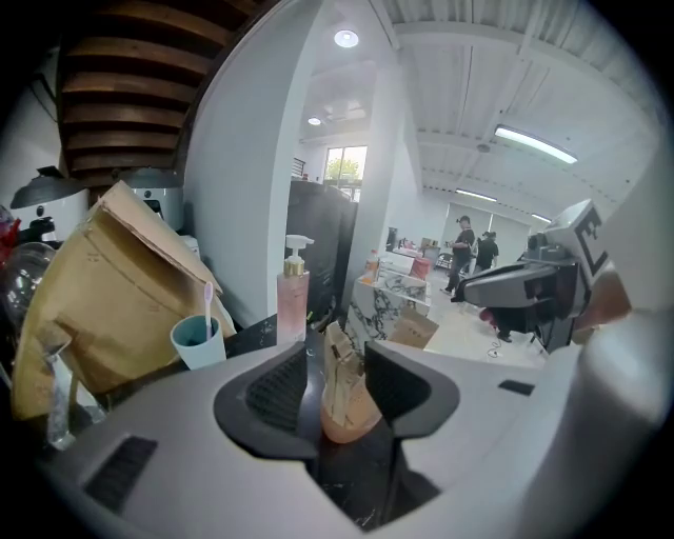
distance camera pixel (x=391, y=173) 108.6 cm
What depth does the camera see pixel (x=195, y=246) at? 67.3 cm
Which one is more in the foreground, pixel (x=462, y=146) or pixel (x=428, y=156)? pixel (x=462, y=146)
Please tell me the depth of pixel (x=280, y=342) as seen from the camera. 32.7 cm
